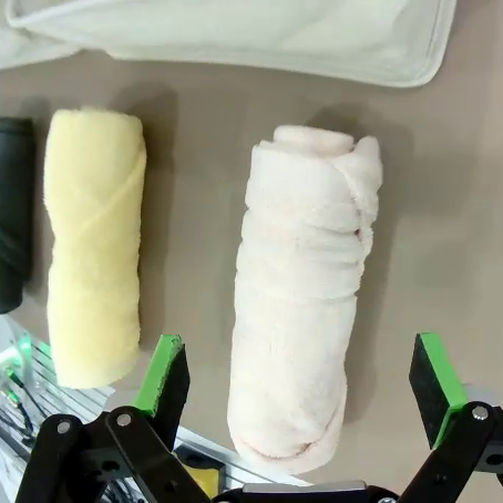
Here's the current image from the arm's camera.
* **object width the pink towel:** 6.8 cm.
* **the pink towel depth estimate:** 20.5 cm.
